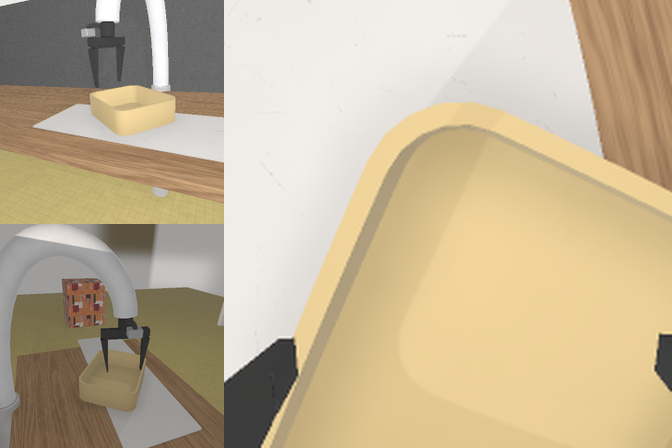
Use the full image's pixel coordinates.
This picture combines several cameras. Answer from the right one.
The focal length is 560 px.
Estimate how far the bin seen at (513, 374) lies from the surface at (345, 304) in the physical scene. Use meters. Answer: Around 0.09 meters.
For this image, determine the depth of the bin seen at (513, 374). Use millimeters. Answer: Around 267 millimeters.
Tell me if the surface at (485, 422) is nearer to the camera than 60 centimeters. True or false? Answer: True.
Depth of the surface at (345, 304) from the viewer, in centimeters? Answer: Around 26 centimeters.
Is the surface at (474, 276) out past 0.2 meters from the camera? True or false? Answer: True.
